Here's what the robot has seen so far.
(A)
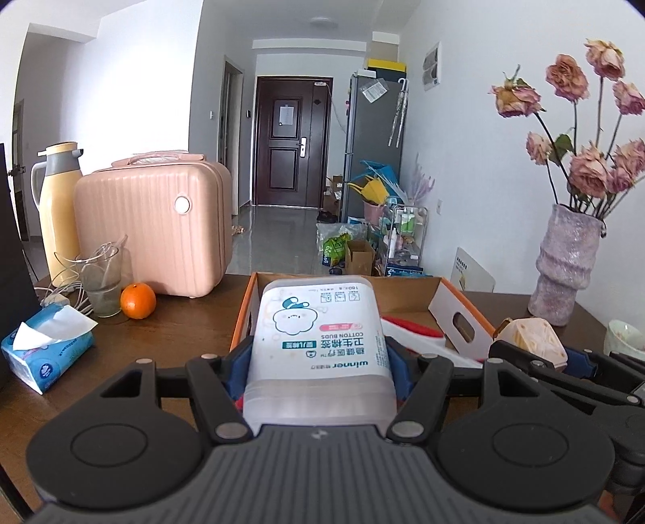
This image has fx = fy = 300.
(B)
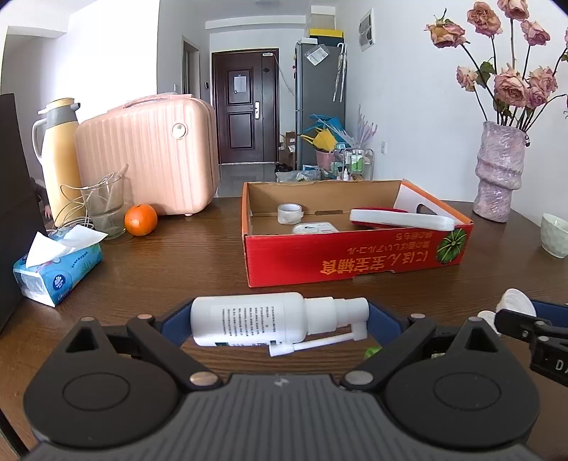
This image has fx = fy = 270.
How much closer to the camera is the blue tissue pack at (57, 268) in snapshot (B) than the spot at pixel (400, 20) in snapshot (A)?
208 centimetres

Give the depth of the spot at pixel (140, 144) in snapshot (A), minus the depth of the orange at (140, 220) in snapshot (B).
190 centimetres

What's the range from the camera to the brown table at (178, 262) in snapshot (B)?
roughly 37 centimetres

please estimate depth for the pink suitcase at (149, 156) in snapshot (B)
roughly 44 centimetres

